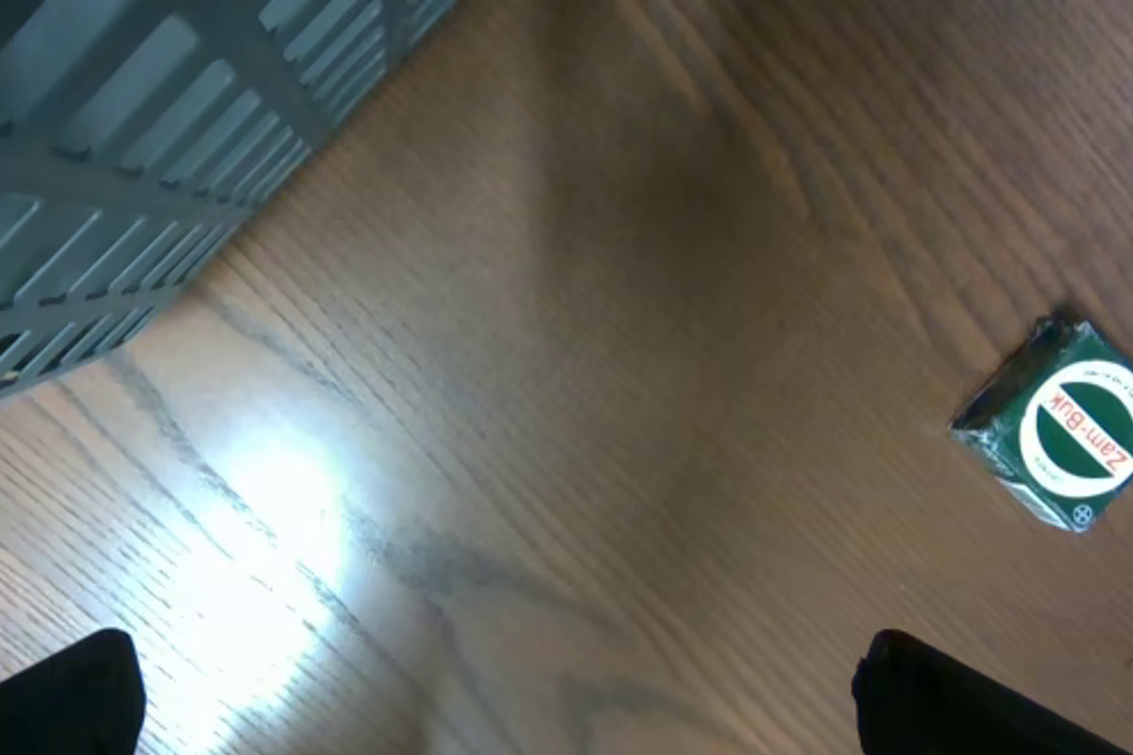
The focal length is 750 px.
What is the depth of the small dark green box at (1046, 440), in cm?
28.3
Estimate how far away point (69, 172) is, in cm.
12.5
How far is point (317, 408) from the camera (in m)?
0.311
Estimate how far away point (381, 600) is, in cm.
32.5
